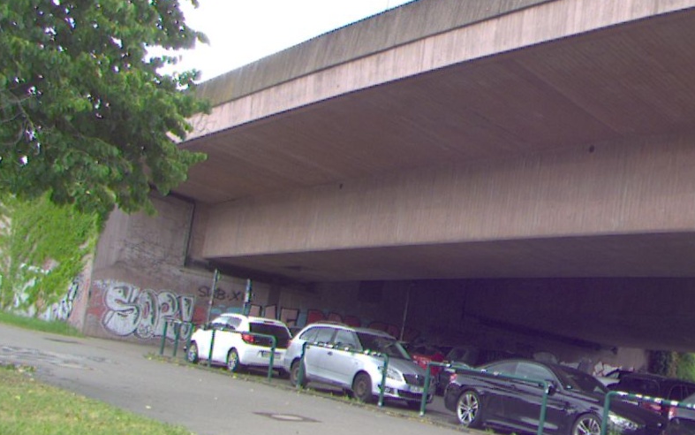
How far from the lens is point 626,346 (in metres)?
43.5

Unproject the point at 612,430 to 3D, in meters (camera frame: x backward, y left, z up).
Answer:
(-12.12, -3.82, -2.95)

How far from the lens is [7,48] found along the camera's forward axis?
10813mm

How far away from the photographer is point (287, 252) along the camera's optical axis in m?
29.3

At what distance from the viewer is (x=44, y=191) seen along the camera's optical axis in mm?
12008

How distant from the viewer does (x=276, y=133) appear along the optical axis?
2408 cm

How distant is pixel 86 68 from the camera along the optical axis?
1139cm

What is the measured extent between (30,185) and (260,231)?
19371mm

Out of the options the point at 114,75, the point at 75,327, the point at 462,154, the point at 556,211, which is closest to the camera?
the point at 114,75

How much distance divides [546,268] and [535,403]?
9481 millimetres

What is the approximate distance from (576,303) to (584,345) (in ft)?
40.1

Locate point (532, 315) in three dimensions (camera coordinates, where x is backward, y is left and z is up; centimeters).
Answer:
(-3658, -781, -389)

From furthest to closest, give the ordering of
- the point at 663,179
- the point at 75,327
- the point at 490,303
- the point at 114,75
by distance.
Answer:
the point at 490,303, the point at 75,327, the point at 663,179, the point at 114,75

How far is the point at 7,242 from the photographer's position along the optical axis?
136 ft

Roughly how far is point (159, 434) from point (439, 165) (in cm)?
1481

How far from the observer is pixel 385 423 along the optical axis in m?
13.9

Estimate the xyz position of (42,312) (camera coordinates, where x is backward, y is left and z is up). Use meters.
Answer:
(-36.74, 11.36, -3.66)

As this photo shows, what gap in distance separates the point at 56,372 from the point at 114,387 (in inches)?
95.0

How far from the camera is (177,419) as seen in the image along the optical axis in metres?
11.4

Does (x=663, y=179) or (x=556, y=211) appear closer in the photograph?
(x=663, y=179)

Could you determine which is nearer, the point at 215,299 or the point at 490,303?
the point at 215,299

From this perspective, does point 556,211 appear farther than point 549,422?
Yes

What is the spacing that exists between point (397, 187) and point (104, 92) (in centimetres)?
1381
